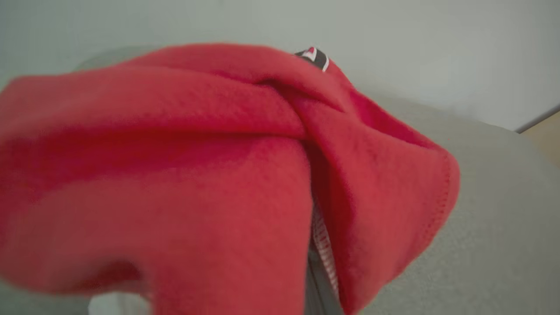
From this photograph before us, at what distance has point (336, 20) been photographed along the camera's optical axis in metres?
0.328

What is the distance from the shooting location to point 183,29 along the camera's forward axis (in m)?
0.320

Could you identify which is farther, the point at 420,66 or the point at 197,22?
the point at 420,66

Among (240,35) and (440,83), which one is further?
(440,83)

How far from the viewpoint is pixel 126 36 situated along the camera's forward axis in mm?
318

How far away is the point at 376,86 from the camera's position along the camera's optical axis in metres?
0.439

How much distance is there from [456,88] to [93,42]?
26.92 inches

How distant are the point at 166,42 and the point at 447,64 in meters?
0.509

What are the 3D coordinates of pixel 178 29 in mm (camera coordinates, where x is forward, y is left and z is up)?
(320, 153, 221)

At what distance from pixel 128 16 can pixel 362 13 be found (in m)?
0.344

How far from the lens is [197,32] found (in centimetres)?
32.5

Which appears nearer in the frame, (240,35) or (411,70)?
(240,35)

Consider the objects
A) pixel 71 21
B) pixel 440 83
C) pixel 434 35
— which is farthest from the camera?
pixel 440 83

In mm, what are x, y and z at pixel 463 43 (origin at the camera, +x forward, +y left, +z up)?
(365, -329, 234)

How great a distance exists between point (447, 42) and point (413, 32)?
7.5cm

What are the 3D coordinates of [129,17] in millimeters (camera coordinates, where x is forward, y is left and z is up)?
(297, 215, 226)

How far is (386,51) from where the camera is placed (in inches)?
14.78

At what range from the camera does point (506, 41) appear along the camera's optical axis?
1.179 feet

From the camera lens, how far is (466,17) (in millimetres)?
325

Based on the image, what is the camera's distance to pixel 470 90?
1.509ft

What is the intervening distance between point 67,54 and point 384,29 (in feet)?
1.683

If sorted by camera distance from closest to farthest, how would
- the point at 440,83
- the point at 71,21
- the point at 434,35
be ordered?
the point at 71,21 → the point at 434,35 → the point at 440,83

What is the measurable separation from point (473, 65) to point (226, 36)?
18.53 inches
